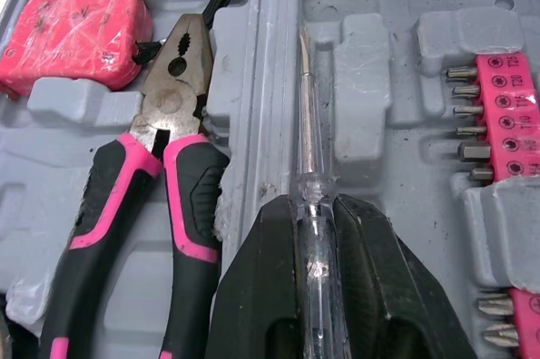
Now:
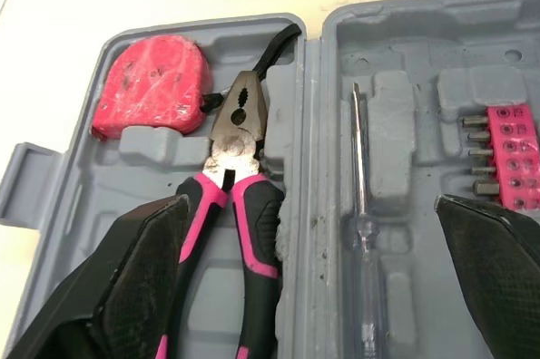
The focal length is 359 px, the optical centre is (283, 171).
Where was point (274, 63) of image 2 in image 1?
[225, 6]
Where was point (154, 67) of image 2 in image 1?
[77, 7]
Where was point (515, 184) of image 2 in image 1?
[510, 146]
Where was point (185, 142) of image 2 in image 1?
[112, 98]
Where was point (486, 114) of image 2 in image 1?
[474, 64]
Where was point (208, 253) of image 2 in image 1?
[135, 233]
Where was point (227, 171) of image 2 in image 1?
[159, 132]
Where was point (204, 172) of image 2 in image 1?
[131, 132]
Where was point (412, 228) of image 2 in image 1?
[384, 202]
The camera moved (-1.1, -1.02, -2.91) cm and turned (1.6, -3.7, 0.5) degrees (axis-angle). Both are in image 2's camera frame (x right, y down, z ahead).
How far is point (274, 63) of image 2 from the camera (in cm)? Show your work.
Same point in image 1: (225, 6)
Lens distortion: small
Corrected for the turn = (225, 6) rotated by (-1.6, 3.7, -0.5) degrees = (248, 20)
Shift in y = 20 - 63 = -43 px
Pixels from centre = 20 - 171 = -151 px
Depth = (focal length × move down - pixels from centre × move ahead) / shift = (359 × (-1.02) - (-151) × (-2.91)) / (-43) = (-366.18 - 439.41) / (-43) = -805.59 / (-43) = 18.7 cm
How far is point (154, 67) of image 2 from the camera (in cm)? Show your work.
Same point in image 1: (77, 7)
Lens distortion: small
Corrected for the turn = (77, 7) rotated by (-1.6, 3.7, -0.5) degrees = (108, 26)
Shift in x = 108 - 154 = -46 px
Pixels from centre = 108 - 283 = -175 px
Depth = (focal length × move right - pixels from centre × move ahead) / shift = (359 × (-1.1) - (-175) × (-2.91)) / (-46) = (-394.9 - 509.25) / (-46) = -904.15 / (-46) = 19.7 cm
